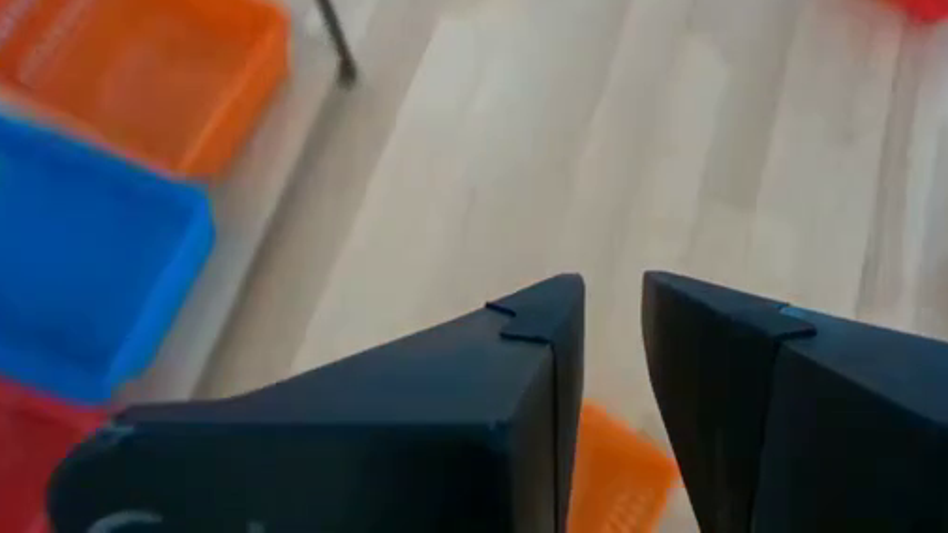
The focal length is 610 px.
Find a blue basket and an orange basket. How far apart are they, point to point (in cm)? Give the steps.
Blue basket: at (77, 233), depth: about 34.9 cm
Orange basket: at (106, 34), depth: about 37.6 cm
Gap in the image plane: about 12.3 cm
Depth gap = 37.6 - 34.9 = 2.7 cm
Total distance = sqrt(gap in the image plane^2 + depth gap^2) = sqrt(12.3^2 + 2.7^2) = 12.6 cm
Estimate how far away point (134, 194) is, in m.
0.349
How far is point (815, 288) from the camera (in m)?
0.490
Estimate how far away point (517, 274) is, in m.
0.446
